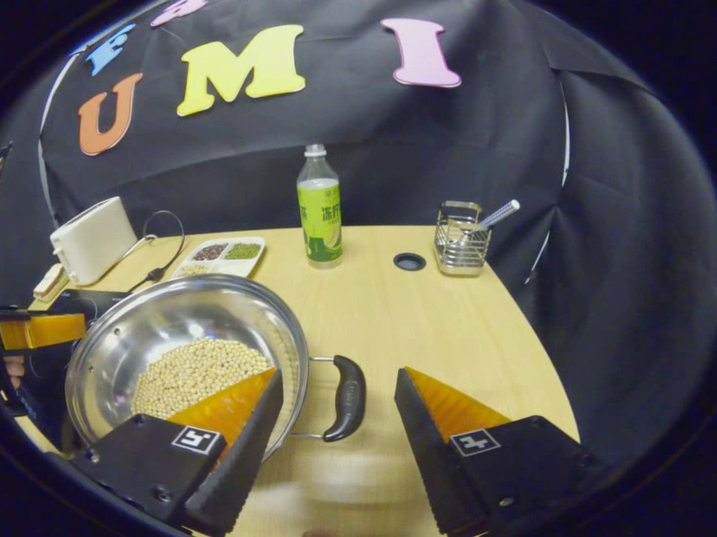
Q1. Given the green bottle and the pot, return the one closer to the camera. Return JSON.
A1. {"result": "pot"}

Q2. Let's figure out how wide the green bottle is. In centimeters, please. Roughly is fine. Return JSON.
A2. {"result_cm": 6}

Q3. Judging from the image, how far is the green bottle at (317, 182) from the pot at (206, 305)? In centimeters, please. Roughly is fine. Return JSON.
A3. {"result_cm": 24}

